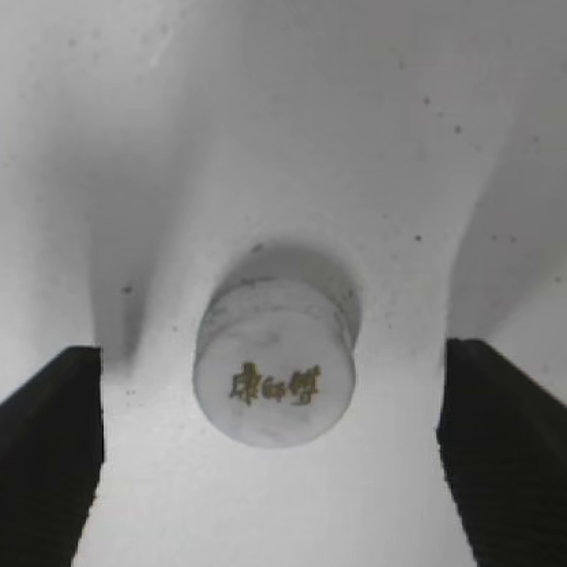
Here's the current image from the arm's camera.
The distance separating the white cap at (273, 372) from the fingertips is 1.2 centimeters.
